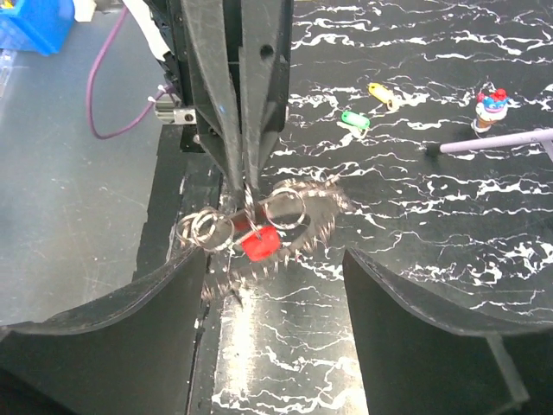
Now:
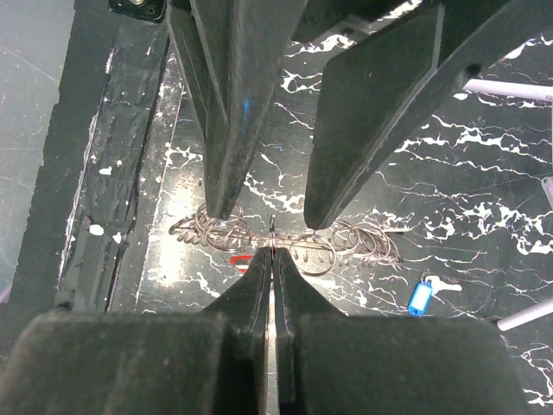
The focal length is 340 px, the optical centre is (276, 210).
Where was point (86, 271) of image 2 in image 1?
hidden
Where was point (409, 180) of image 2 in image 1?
[442, 234]
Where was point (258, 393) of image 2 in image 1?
on the gripper
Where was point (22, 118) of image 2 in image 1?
[122, 237]
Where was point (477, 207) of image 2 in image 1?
[517, 248]
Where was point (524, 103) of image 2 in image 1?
[530, 151]
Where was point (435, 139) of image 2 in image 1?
[456, 195]
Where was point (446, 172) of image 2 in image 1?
[475, 221]
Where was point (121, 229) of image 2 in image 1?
[199, 315]
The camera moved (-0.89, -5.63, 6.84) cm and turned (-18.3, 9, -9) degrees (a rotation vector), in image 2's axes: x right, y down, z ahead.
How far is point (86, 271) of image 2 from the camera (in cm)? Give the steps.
Match in image 1: hidden, so can't triangulate
Depth by eye ~ 43.2 cm
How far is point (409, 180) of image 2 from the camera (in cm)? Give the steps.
Match in image 1: (442, 234)
Lens distortion: small
With the camera's turn undone = (442, 234) rotated by (18.3, -9, 9) degrees = (385, 147)
Disparity in y = 147 - 180 = -33 px
Pixels from centre = 147 - 210 = -63 px
Depth = (focal length * move down - pixels from centre * move ahead) / disparity = (340 * (-5.63) - (-63) * 6.84) / (-33) = (-1914.2 - (-430.92)) / (-33) = -1483.28 / (-33) = 44.9 cm
